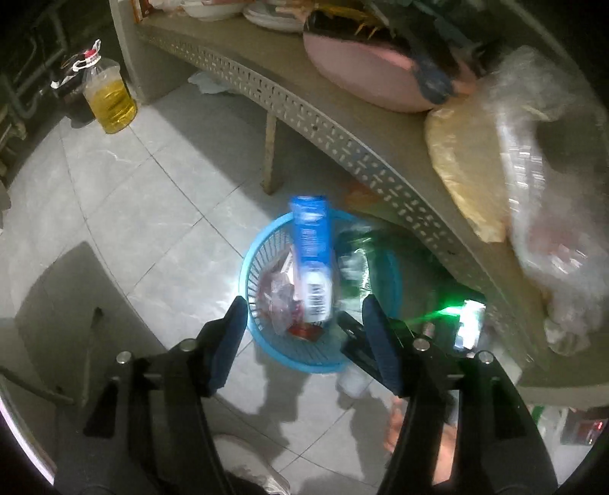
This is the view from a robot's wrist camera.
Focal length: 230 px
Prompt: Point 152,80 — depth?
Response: Looks like 53.9 centimeters.

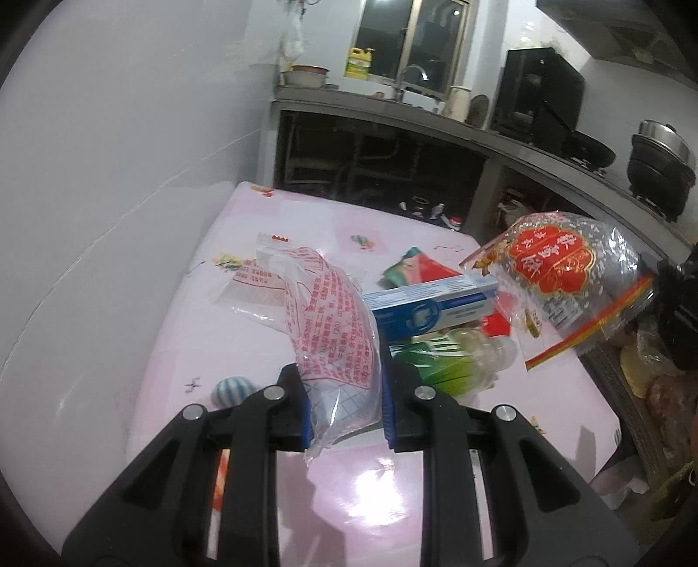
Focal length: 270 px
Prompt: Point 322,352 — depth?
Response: Looks like 9.3 centimeters.

